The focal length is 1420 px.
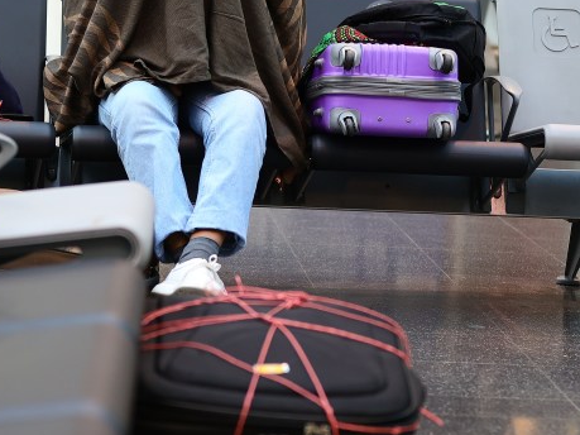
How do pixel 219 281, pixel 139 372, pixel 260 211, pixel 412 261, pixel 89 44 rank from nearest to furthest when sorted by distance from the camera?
pixel 139 372 < pixel 219 281 < pixel 89 44 < pixel 412 261 < pixel 260 211

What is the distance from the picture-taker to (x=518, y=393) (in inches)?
132

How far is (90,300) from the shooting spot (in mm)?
2076

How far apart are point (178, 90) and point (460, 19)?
0.94 meters

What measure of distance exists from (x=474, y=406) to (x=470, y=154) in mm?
1080

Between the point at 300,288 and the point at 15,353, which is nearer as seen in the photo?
the point at 15,353

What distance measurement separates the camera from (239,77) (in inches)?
150

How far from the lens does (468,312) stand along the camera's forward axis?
4.26 m

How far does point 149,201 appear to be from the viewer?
2.87m

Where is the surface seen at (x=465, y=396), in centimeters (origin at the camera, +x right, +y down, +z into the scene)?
(40, 41, 331)

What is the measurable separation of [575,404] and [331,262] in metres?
1.76

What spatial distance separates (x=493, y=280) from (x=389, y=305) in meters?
0.68

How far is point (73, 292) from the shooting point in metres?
2.13

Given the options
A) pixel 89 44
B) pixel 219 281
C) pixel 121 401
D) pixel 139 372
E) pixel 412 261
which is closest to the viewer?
pixel 121 401

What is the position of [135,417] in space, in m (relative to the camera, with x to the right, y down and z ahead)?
(-0.23, 0.30, 2.16)

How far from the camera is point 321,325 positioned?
2422mm

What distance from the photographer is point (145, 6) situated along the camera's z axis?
12.7ft

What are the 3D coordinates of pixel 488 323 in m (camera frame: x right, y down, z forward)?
(0.56, 0.30, 4.13)

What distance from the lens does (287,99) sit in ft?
12.9

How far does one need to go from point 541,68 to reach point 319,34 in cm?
72

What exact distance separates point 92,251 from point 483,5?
6700 mm

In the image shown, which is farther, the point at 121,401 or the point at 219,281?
the point at 219,281

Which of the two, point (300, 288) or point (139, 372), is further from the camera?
point (300, 288)
